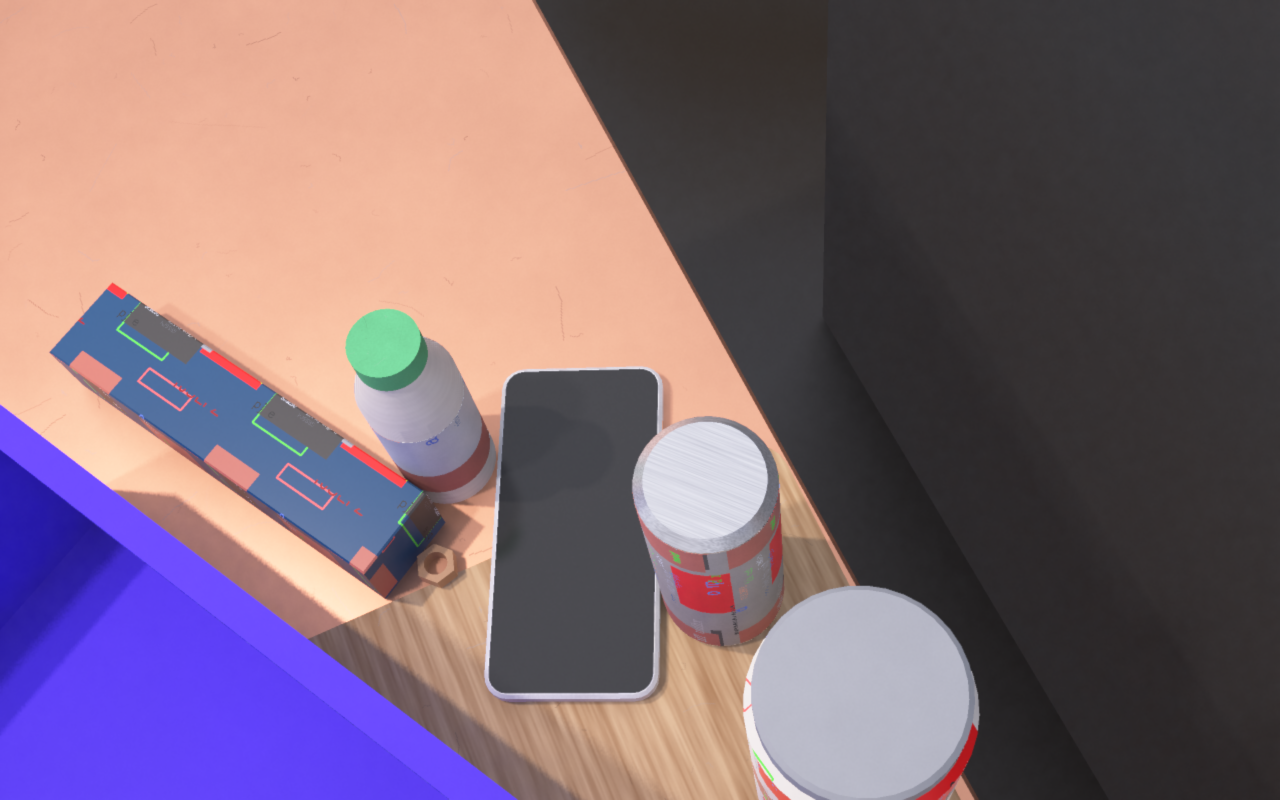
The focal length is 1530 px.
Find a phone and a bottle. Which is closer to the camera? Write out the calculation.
Phone: at (573, 539), depth ≈ 67.8 cm
Bottle: at (419, 407), depth ≈ 61.6 cm
Depths: 61.6 < 67.8
Closer: bottle
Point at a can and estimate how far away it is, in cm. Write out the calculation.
Location: (713, 527)
Edge pixels: (644, 534), (780, 527)
Apparent size = √((780 − 644)² + (534 − 527)²) = 136 px
Actual size ≈ 5.1 cm
Depth = focal length × actual size ÷ apparent size = 1530 × 5.1 ÷ 136 = 57.4 cm
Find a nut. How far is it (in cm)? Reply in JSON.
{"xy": [433, 555], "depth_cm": 68.5}
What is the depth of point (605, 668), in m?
0.652
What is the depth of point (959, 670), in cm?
49.2
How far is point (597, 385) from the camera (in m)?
0.707
